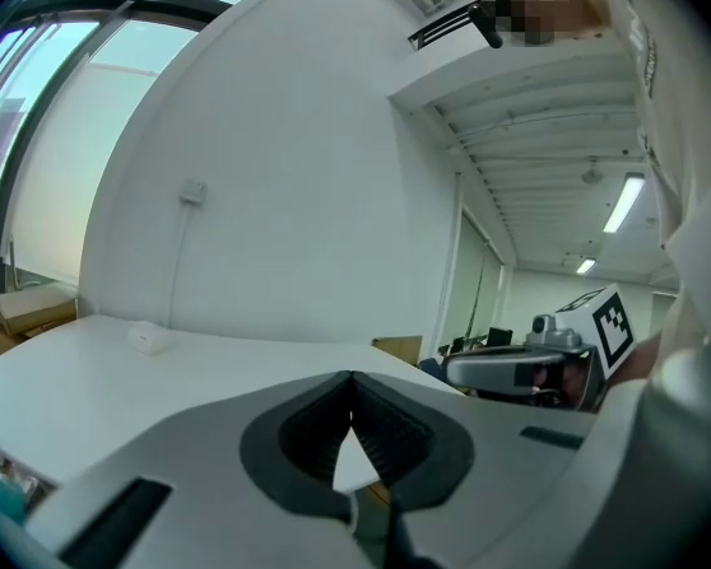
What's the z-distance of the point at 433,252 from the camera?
147.8 centimetres

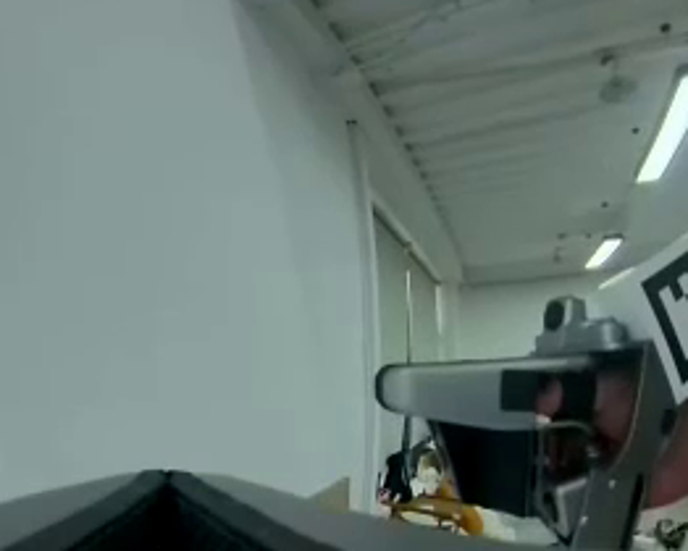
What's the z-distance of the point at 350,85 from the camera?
177.2 centimetres

